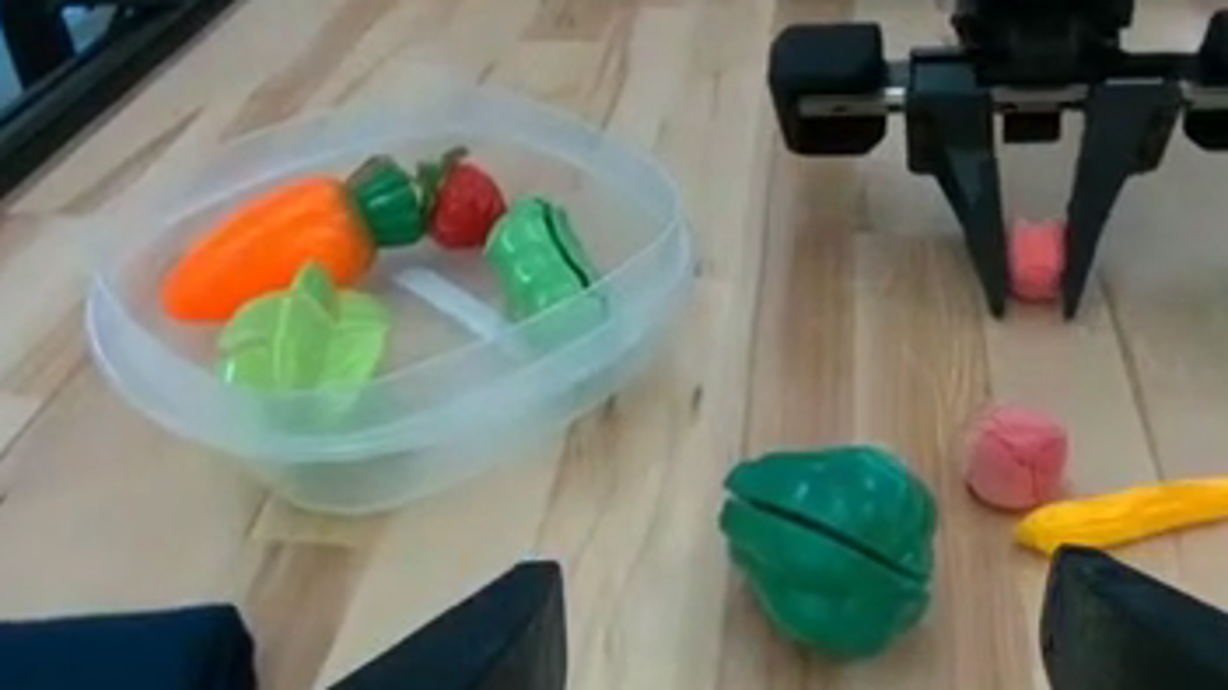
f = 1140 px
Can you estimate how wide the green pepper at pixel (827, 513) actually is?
about 4.8 cm

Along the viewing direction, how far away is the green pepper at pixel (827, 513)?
about 26.2 cm

